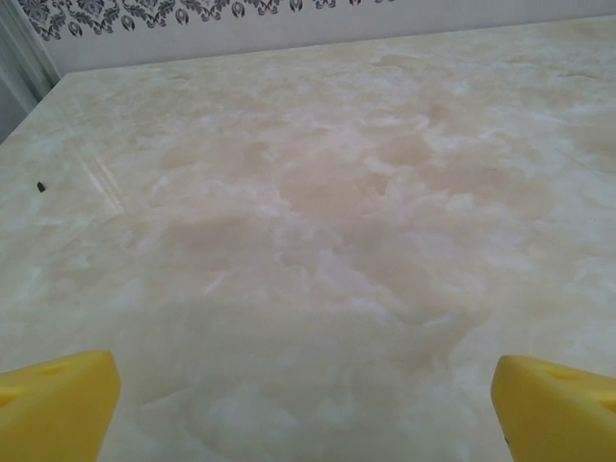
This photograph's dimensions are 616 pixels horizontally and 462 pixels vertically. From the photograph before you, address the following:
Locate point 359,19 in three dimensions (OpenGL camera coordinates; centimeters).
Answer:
(6.0, 22.2, -38.9)

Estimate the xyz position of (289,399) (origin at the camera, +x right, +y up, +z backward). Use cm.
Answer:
(-0.6, -7.4, -16.9)

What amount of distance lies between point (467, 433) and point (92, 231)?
25.0 cm

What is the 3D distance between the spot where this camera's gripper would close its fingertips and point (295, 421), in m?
0.083

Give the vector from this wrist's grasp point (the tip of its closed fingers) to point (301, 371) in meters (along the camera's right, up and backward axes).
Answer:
(-0.001, -0.030, -0.083)

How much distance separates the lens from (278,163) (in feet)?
0.923

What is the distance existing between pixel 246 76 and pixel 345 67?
9.7 cm

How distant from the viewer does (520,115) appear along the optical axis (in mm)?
284

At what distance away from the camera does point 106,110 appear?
361 millimetres

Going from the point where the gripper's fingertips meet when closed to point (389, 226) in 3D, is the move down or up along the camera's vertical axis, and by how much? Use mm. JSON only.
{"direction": "up", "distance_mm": 39}

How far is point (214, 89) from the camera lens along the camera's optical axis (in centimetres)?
36.2

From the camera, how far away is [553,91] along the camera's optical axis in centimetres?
29.9

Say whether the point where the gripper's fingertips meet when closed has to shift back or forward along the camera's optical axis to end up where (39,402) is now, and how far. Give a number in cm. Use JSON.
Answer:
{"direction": "back", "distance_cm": 2.6}

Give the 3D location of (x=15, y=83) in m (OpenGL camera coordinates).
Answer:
(-0.299, 0.158, -0.392)

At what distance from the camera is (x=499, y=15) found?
1.258 feet

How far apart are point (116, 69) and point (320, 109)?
256 mm

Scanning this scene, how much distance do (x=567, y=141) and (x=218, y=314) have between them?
259 mm

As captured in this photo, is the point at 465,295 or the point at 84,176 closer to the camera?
the point at 465,295

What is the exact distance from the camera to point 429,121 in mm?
291

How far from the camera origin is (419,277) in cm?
20.3

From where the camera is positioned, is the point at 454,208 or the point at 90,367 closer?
the point at 90,367

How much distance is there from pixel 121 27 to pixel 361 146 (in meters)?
0.300

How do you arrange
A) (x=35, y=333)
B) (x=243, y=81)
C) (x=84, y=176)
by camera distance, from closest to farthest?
(x=35, y=333) → (x=84, y=176) → (x=243, y=81)

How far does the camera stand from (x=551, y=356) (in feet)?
0.549

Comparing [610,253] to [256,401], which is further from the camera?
[610,253]

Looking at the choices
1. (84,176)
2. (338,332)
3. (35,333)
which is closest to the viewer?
(338,332)

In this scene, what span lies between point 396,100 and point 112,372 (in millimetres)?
295
